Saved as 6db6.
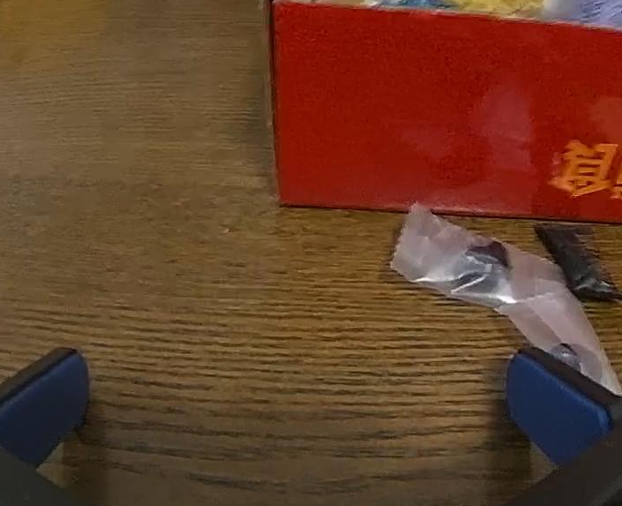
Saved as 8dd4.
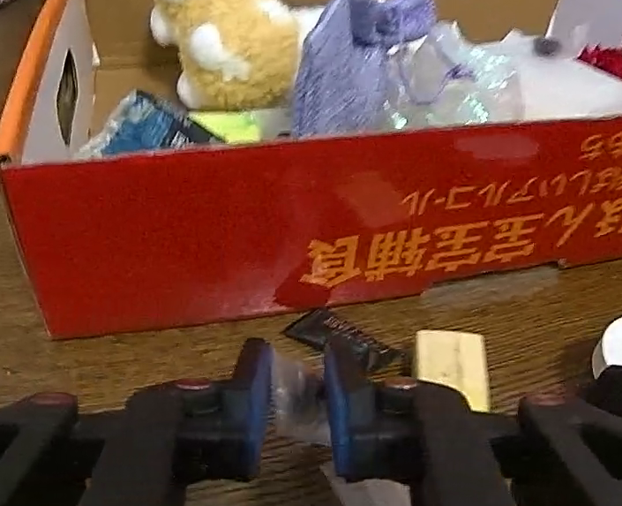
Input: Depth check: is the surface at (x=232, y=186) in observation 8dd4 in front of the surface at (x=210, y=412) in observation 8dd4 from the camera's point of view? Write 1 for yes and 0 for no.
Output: 0
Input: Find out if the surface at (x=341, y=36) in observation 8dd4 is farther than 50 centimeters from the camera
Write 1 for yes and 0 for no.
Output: 0
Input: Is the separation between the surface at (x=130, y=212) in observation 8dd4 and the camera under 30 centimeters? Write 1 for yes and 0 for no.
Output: 1
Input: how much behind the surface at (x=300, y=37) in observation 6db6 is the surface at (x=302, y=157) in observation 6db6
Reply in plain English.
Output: Behind the surface at (x=300, y=37) in observation 6db6, at a greater camera distance, sits the surface at (x=302, y=157) in observation 6db6, by 2.9 centimeters.
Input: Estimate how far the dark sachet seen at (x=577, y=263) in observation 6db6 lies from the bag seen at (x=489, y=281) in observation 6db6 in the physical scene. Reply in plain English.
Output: The estimated distance from the dark sachet seen at (x=577, y=263) in observation 6db6 to the bag seen at (x=489, y=281) in observation 6db6 is 3.2 centimeters.
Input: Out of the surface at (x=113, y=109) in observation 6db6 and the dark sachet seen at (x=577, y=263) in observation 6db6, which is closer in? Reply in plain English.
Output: Of the surface at (x=113, y=109) in observation 6db6 and the dark sachet seen at (x=577, y=263) in observation 6db6, the one in front from the camera's view is the dark sachet seen at (x=577, y=263) in observation 6db6.
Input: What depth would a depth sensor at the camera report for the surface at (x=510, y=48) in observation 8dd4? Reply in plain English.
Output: The surface at (x=510, y=48) in observation 8dd4 is at a depth of 30.6 centimeters.
